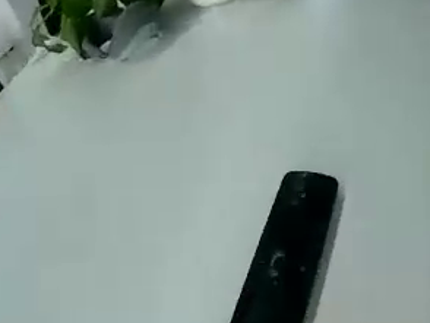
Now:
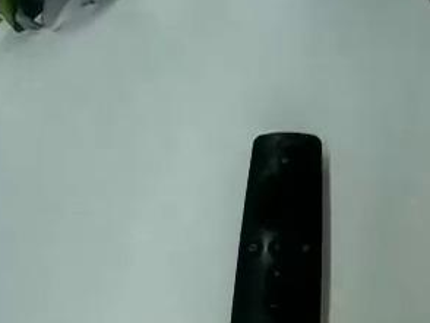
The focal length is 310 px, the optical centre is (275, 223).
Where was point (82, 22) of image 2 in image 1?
[147, 55]
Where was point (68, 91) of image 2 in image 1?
[140, 120]
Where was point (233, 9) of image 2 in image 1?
[288, 50]
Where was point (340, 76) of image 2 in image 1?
[384, 116]
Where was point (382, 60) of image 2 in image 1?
[422, 99]
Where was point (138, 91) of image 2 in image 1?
[208, 125]
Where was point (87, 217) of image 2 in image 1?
[165, 232]
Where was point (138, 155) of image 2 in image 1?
[211, 182]
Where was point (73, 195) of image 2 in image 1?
[152, 213]
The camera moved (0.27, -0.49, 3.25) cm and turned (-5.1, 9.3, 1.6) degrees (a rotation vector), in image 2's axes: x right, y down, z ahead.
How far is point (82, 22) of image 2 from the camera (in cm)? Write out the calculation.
Same point in image 1: (147, 55)
Lens distortion: too large to triangulate
Estimated depth ≈ 28.4 cm
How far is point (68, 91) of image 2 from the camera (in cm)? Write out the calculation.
Same point in image 1: (140, 120)
Lens distortion: too large to triangulate
Estimated depth ≈ 21.4 cm
